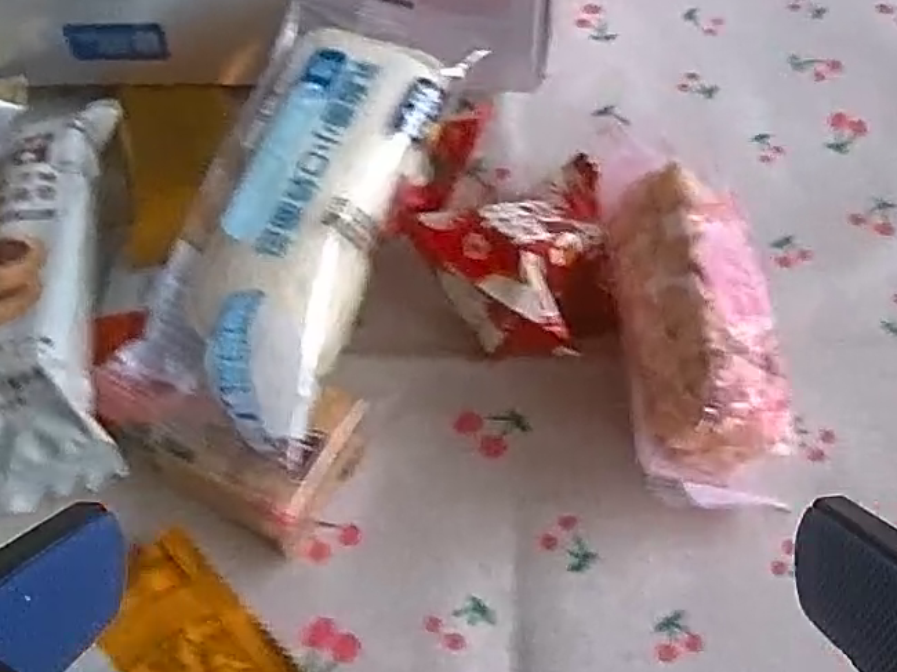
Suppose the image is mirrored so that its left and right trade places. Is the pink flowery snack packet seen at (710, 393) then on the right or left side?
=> Left.
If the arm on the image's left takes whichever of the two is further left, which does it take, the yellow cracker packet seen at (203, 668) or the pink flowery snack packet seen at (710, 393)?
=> The yellow cracker packet.
